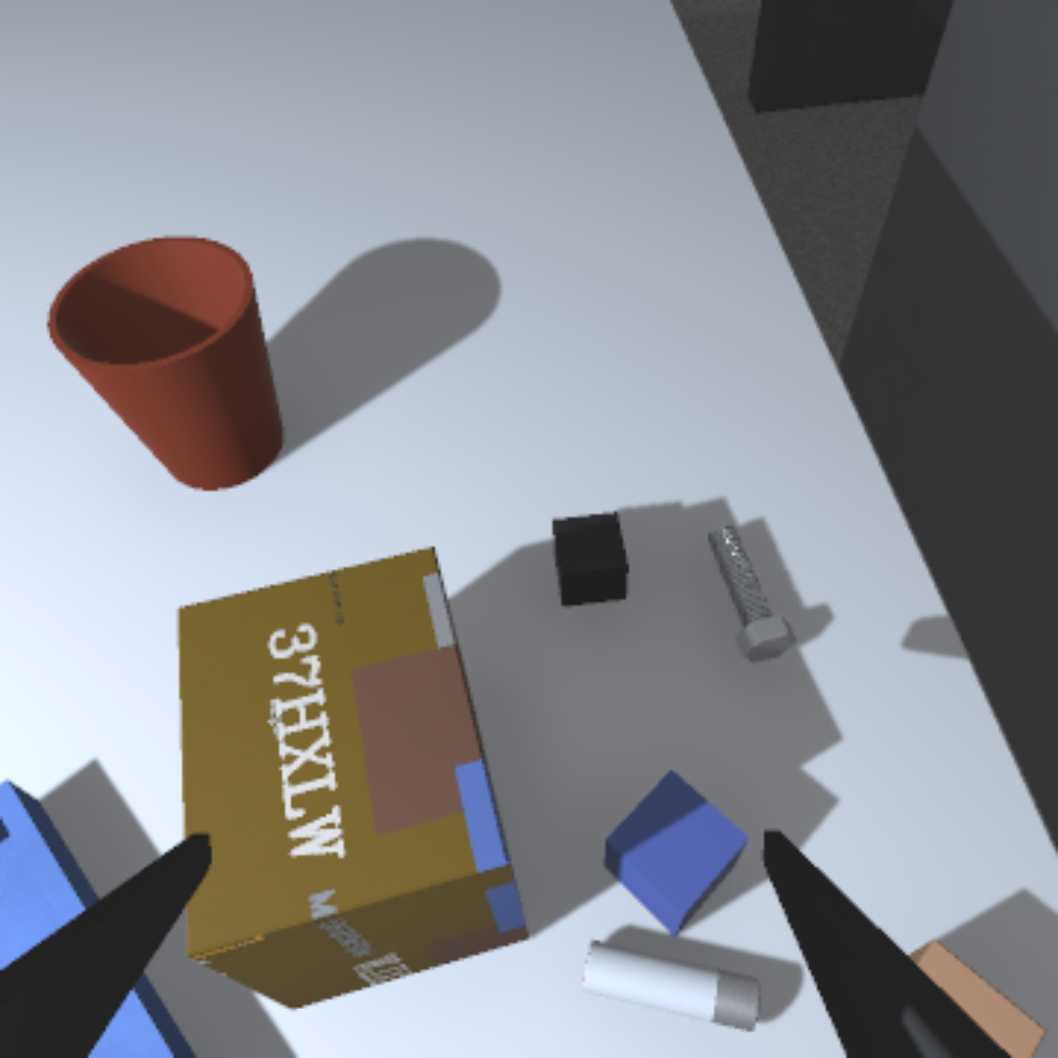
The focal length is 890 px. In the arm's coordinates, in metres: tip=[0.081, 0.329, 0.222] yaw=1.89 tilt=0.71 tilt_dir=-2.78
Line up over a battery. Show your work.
Battery: at (671, 985)
Going straight down, the gripper lands at: (530, 982)
Offset right in the image ≈ 0.041 m
Offset up in the image ≈ -0.004 m
Image right, in the arm's axes = (cos(yaw), sin(yaw)) = (cos(1.89), sin(1.89)) = (-0.314, 0.949)
Image up, in the arm's axes = (-sin(yaw), cos(yaw)) = (-0.949, -0.314)
Move = offset right * image right + offset up * image up = 0.041 * (-0.314, 0.949) + (-0.004) * (-0.949, -0.314) = (-0.009, 0.040) m
Goal = tip + move = (0.081, 0.329) + (-0.009, 0.040) = (0.072, 0.369) m
Length of the move = sqrt((-0.009)^2 + 0.040^2) = 0.041 m
Already lined up (within 0.02 m)? 0.041 >= 0.02, so no
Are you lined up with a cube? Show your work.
Cube: at (674, 850)
Going straight down, the gripper lands at: (530, 982)
Offset right in the image ≈ 0.044 m
Offset up in the image ≈ 0.030 m
Image right, in the arm's axes = (cos(yaw), sin(yaw)) = (cos(1.89), sin(1.89)) = (-0.314, 0.949)
Image up, in the arm's axes = (-sin(yaw), cos(yaw)) = (-0.949, -0.314)
Move = offset right * image right + offset up * image up = 0.044 * (-0.314, 0.949) + 0.030 * (-0.949, -0.314) = (-0.042, 0.032) m
Goal = tip + move = (0.081, 0.329) + (-0.042, 0.032) = (0.039, 0.361) m
Length of the move = sqrt((-0.042)^2 + 0.032^2) = 0.053 m
Lined up (within 0.02 m)? 0.053 >= 0.02, so no
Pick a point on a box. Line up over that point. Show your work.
Box: at (339, 786)
Going straight down, the gripper lands at: (530, 982)
Offset right in the image ≈ -0.042 m
Offset up in the image ≈ 0.031 m
Image right, in the arm's axes = (cos(yaw), sin(yaw)) = (cos(1.89), sin(1.89)) = (-0.314, 0.949)
Image up, in the arm's axes = (-sin(yaw), cos(yaw)) = (-0.949, -0.314)
Move = offset right * image right + offset up * image up = -0.042 * (-0.314, 0.949) + 0.031 * (-0.949, -0.314) = (-0.016, -0.050) m
Goal = tip + move = (0.081, 0.329) + (-0.016, -0.050) = (0.065, 0.279) m
Length of the move = sqrt((-0.016)^2 + (-0.050)^2) = 0.052 m
Already lined up (within 0.02 m)? 0.052 >= 0.02, so no
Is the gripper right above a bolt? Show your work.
Bolt: at (747, 601)
Going straight down, the gripper lands at: (530, 982)
Offset right in the image ≈ 0.081 m
Offset up in the image ≈ 0.124 m
Image right, in the arm's axes = (cos(yaw), sin(yaw)) = (cos(1.89), sin(1.89)) = (-0.314, 0.949)
Image up, in the arm's axes = (-sin(yaw), cos(yaw)) = (-0.949, -0.314)
Move = offset right * image right + offset up * image up = 0.081 * (-0.314, 0.949) + 0.124 * (-0.949, -0.314) = (-0.143, 0.038) m
Goal = tip + move = (0.081, 0.329) + (-0.143, 0.038) = (-0.062, 0.367) m
Length of the move = sqrt((-0.143)^2 + 0.038^2) = 0.148 m
Lined up (within 0.02 m)? 0.148 >= 0.02, so no
